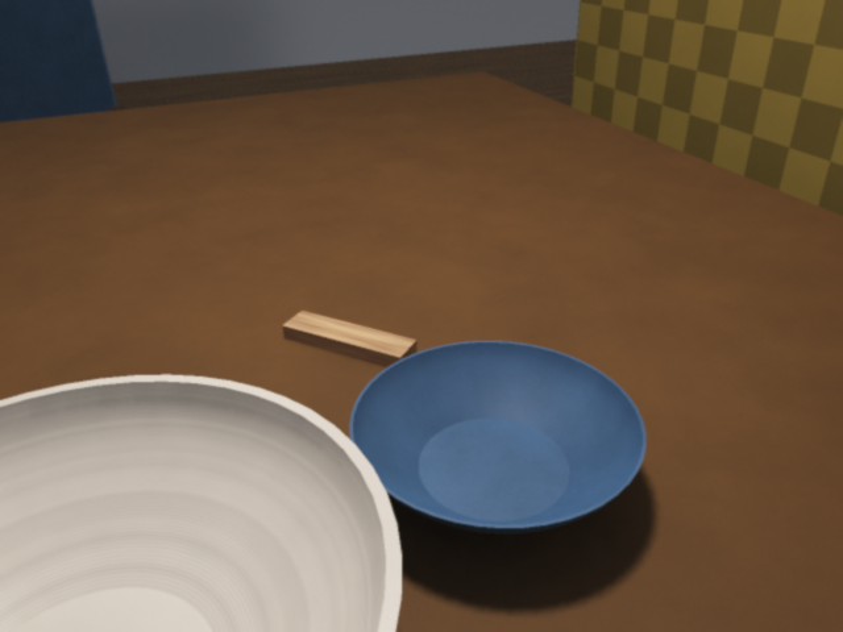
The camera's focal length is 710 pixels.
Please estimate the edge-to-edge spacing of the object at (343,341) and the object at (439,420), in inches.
1.4 inches.
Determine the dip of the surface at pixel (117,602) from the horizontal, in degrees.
0 deg.
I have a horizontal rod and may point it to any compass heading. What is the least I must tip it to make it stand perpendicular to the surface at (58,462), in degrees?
46 deg.
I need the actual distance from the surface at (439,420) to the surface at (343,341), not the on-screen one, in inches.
3.2 inches.
